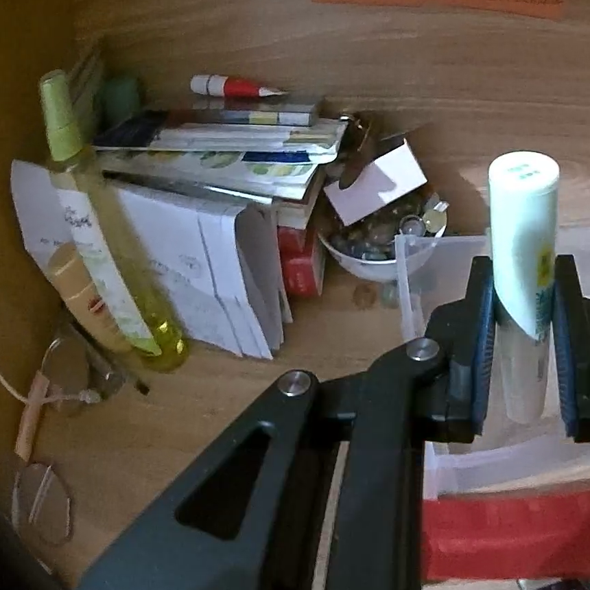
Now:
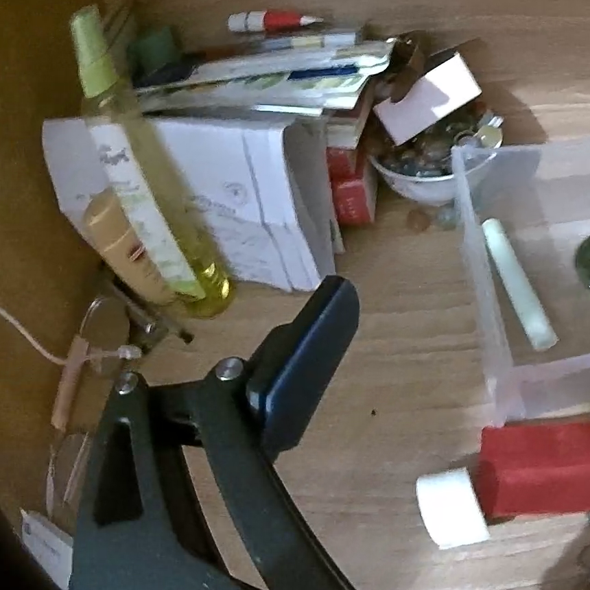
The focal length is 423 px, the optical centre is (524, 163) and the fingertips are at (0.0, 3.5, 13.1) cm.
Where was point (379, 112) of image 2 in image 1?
[329, 193]
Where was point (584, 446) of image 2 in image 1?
[513, 520]
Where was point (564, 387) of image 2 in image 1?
[492, 469]
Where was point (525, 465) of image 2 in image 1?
[457, 535]
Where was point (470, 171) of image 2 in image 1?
[411, 258]
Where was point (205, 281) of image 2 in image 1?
[160, 336]
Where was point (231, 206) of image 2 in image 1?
[186, 276]
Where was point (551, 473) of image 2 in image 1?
[482, 544]
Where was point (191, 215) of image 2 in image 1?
[149, 276]
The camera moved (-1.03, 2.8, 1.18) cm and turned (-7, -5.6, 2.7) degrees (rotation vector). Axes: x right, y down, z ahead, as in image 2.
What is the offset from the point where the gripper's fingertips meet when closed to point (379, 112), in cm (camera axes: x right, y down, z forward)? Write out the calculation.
Match in image 1: (329, 193)
Lens distortion: too large to triangulate
Depth ≈ 28.6 cm
Right of the camera ≈ -10.3 cm
Down from the camera ≈ -3.6 cm
From the fingertips = (right, down, depth) − fingertips = (-10.3, -3.6, 28.6) − (0.0, 3.5, 13.1) = (-10.3, -7.1, 15.5) cm
Between the fingers? no
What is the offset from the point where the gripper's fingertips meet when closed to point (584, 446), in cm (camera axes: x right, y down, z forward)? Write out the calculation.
Match in image 1: (513, 520)
Lens distortion: too large to triangulate
Depth ≈ 17.7 cm
Right of the camera ≈ 3.0 cm
Down from the camera ≈ 14.4 cm
From the fingertips = (right, down, depth) − fingertips = (3.0, 14.4, 17.7) − (0.0, 3.5, 13.1) = (3.0, 10.9, 4.6) cm
Between the fingers? no
